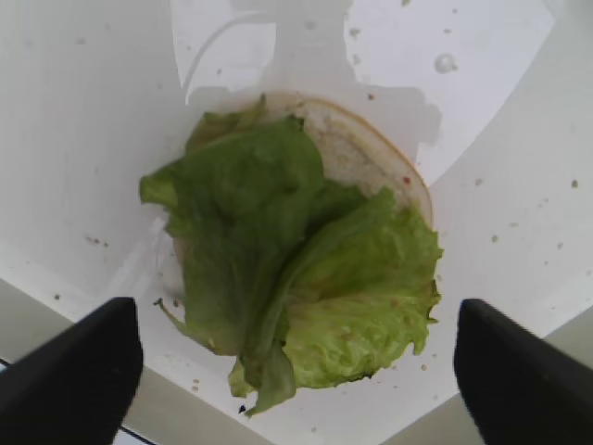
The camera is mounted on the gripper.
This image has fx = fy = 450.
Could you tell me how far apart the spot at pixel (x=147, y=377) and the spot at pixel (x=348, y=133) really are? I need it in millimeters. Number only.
141
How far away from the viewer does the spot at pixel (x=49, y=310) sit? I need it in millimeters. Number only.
189
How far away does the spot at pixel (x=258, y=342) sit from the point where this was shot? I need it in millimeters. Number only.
136
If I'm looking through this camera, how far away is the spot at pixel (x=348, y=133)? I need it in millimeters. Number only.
143
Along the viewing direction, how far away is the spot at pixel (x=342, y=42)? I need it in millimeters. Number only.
142
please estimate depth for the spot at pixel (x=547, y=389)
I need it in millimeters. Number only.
80
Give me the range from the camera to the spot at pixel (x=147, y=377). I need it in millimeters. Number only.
201
